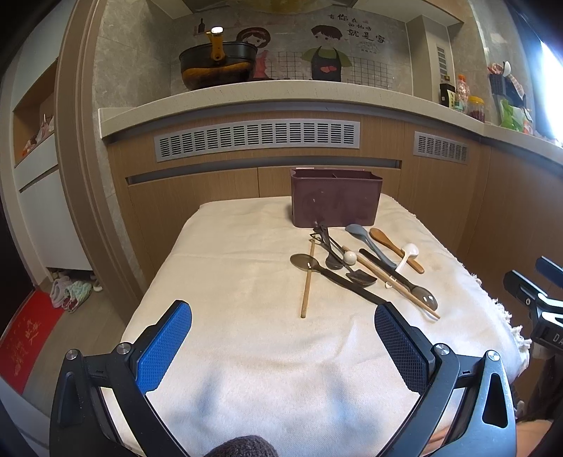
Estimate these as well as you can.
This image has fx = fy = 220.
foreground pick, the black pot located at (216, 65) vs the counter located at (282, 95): The counter.
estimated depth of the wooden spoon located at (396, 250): 34.9 cm.
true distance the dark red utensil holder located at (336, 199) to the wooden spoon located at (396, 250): 15.0 cm.
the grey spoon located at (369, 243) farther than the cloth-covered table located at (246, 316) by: 12.5 cm.
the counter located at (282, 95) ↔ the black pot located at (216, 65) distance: 32.3 cm.
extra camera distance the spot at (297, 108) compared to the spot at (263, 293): 21.5 cm.
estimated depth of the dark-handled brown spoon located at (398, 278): 28.6 cm.
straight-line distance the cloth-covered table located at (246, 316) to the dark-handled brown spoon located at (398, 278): 22.1 cm.
